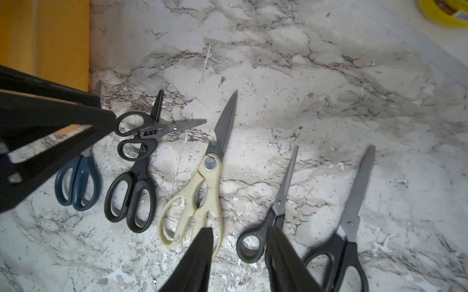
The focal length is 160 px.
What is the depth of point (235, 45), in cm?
20.0
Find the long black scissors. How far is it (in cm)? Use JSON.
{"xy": [135, 177], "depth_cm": 21.5}
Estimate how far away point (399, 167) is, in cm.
17.2
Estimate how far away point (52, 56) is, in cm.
17.1
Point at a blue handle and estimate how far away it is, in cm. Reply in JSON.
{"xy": [86, 168], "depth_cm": 22.4}
